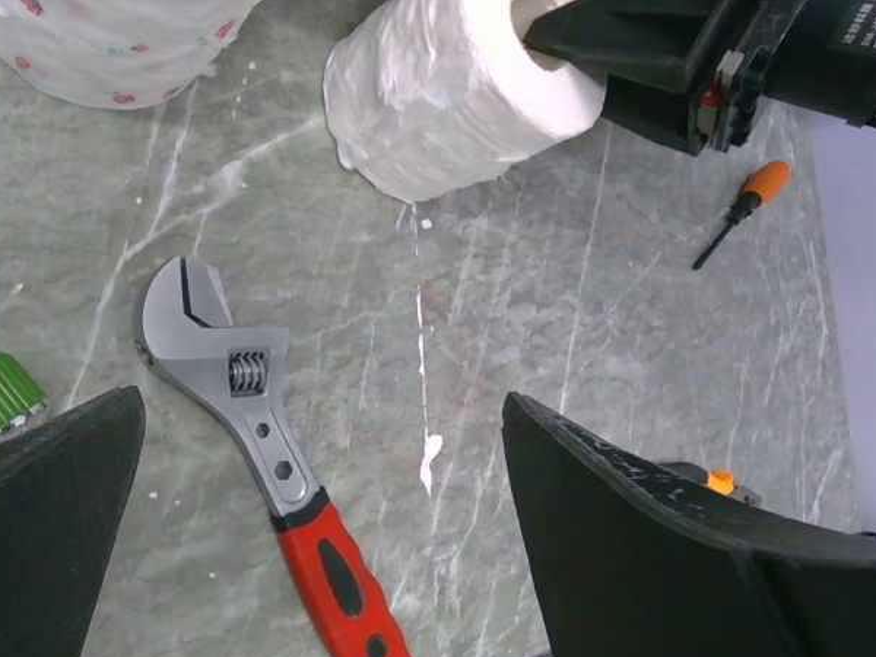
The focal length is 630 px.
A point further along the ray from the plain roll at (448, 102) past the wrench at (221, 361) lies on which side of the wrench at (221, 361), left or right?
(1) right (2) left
2
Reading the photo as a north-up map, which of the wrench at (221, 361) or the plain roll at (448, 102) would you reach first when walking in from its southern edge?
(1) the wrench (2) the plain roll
1
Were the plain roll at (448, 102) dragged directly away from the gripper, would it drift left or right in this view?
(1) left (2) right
2
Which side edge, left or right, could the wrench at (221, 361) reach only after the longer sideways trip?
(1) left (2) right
2
